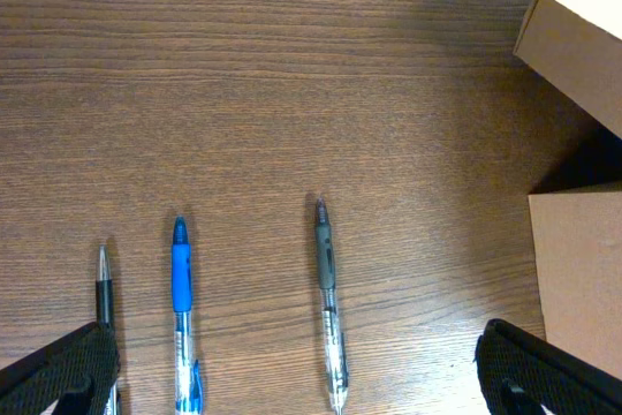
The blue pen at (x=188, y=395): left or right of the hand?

left

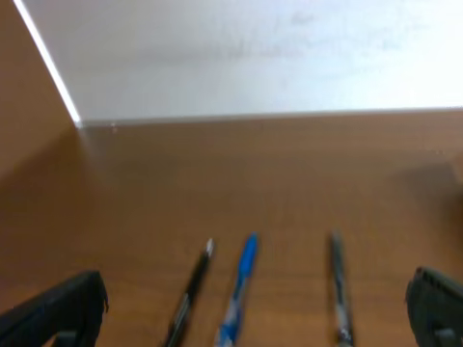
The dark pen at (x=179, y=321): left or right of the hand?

left

